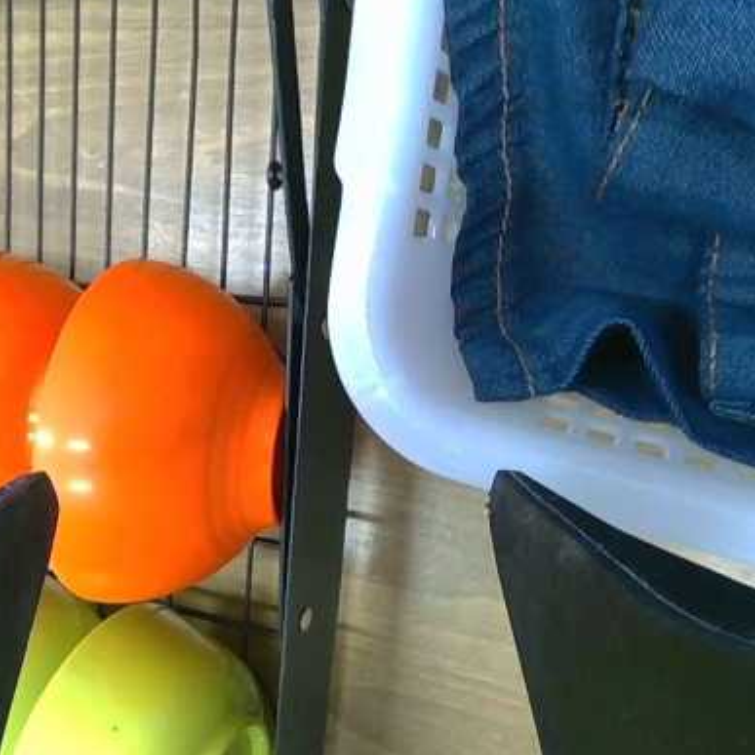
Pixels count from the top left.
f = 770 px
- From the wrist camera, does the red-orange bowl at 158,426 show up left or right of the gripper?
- That's left.
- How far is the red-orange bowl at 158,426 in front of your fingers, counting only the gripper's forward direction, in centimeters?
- The red-orange bowl at 158,426: 4.5 cm.
